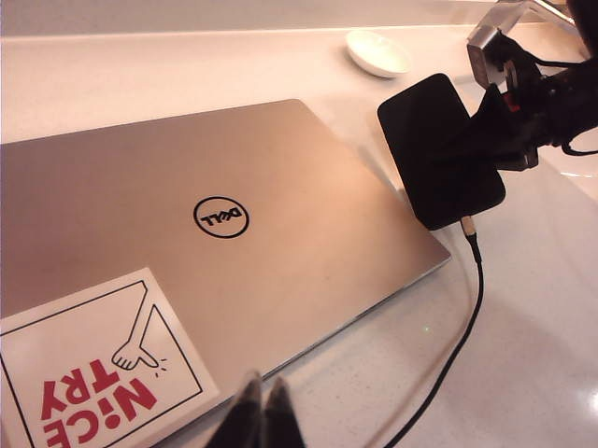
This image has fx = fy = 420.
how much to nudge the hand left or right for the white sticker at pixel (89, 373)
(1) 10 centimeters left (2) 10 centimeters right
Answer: 1
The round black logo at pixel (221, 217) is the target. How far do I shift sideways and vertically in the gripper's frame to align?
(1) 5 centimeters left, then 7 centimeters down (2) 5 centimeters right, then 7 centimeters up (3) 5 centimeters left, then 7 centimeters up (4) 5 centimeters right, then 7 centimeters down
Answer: 1
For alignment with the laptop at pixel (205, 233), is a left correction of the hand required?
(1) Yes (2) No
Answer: 1
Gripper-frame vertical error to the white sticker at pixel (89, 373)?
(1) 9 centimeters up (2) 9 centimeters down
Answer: 2
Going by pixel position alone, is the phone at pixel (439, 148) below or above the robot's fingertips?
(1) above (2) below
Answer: 1
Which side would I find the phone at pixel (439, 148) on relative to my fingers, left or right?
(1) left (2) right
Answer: 2
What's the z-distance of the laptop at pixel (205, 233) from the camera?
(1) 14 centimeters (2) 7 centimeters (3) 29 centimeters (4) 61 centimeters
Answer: 3
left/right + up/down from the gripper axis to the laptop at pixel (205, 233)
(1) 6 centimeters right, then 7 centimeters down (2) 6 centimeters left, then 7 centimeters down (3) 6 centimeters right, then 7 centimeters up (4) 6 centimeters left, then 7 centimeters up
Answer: 2
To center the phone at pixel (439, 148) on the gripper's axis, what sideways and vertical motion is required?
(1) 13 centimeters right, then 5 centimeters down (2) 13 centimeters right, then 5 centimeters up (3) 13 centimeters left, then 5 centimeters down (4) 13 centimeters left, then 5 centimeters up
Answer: 1
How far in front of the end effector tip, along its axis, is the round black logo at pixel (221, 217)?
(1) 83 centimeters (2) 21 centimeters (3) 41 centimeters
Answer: 2
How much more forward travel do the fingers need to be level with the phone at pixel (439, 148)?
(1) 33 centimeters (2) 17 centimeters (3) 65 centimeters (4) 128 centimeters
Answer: 1
